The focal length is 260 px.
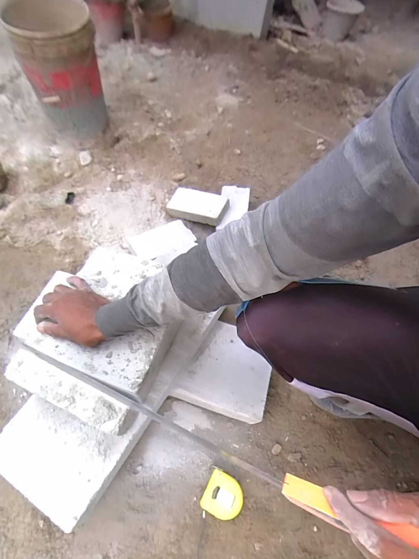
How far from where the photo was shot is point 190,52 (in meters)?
1.830

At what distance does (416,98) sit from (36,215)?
105.2 centimetres

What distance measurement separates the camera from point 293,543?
44.2 cm

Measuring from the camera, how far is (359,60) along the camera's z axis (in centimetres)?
177.5

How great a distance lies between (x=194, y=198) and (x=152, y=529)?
2.946 ft

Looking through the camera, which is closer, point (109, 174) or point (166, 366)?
point (166, 366)

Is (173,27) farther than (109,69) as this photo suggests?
Yes

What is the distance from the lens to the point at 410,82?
20.9 cm

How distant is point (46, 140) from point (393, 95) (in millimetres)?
1441

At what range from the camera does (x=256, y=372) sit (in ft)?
1.893

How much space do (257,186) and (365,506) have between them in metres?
1.026

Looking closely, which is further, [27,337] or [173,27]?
[173,27]

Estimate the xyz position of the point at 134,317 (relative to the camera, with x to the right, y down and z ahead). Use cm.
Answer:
(-10.7, 5.8, 35.0)

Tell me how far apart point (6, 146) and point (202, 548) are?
1.675m

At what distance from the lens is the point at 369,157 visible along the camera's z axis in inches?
8.71

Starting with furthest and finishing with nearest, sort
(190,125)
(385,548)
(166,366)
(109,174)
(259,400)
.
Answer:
(190,125)
(109,174)
(259,400)
(166,366)
(385,548)

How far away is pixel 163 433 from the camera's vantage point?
0.542 metres

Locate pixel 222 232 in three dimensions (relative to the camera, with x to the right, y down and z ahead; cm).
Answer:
(1.3, -4.9, 31.5)

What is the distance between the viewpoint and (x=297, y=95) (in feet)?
5.201

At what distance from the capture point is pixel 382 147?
21.2 centimetres

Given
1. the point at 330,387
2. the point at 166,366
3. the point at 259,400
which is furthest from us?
the point at 259,400

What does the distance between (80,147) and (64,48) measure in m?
0.324

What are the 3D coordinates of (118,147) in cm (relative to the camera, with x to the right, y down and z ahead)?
(-42.4, -57.1, 124.3)
